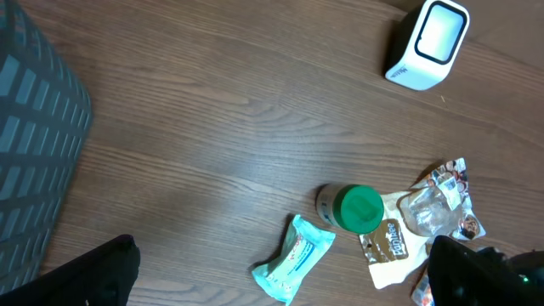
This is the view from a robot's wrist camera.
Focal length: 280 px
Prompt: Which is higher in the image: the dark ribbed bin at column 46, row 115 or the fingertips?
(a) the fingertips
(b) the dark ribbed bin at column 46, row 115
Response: b

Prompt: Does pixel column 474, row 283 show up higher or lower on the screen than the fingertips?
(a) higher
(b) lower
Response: b

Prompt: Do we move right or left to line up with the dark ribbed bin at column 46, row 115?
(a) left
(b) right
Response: a

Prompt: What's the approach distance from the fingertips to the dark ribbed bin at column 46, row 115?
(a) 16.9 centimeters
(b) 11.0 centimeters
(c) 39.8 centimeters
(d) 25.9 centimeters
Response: a

